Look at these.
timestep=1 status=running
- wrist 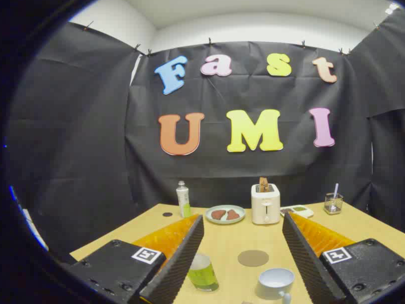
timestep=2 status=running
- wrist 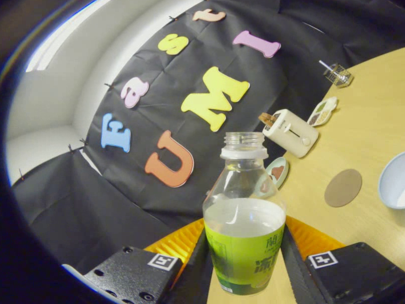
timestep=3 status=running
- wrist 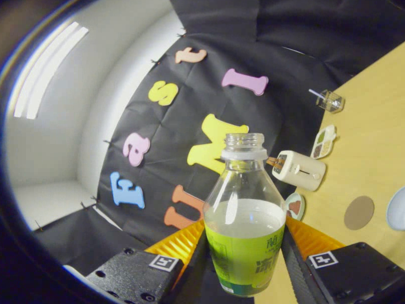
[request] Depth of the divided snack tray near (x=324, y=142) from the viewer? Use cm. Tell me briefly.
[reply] 54.4 centimeters.
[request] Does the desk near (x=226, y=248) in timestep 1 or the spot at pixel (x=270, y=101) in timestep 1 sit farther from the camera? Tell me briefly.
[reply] The more distant is the spot at pixel (x=270, y=101) in timestep 1.
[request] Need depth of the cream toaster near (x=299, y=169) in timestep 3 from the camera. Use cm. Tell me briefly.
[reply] Its depth is about 47.0 centimeters.
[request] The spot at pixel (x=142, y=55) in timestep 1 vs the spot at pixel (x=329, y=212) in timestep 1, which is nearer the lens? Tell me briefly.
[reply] The spot at pixel (x=329, y=212) in timestep 1, it seems.
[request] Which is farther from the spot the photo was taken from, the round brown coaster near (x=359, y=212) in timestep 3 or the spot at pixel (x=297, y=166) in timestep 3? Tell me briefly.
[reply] I'd go with the spot at pixel (x=297, y=166) in timestep 3.
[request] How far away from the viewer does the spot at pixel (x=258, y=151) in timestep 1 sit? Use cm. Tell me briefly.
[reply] I'd estimate 92.1 centimeters.
